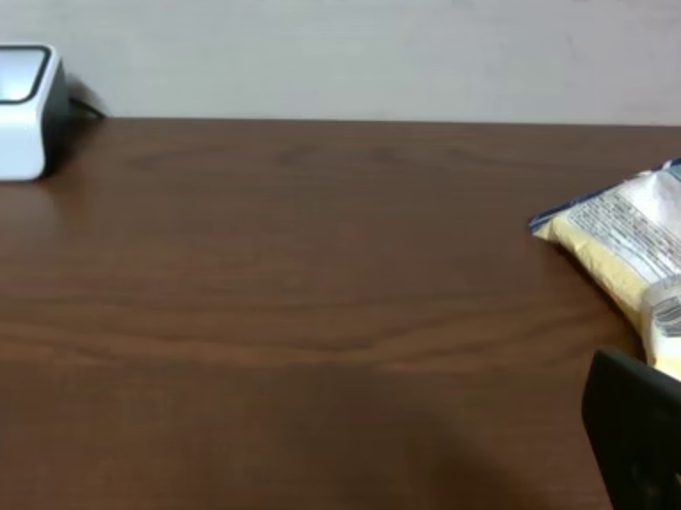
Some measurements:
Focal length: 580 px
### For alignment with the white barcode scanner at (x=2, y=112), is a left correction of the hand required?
yes

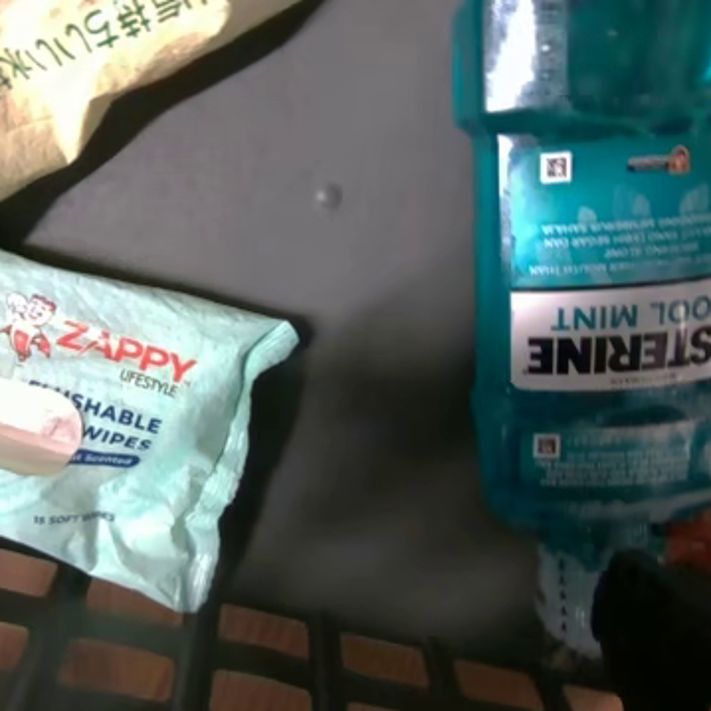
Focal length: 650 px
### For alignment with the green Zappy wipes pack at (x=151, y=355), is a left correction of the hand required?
yes

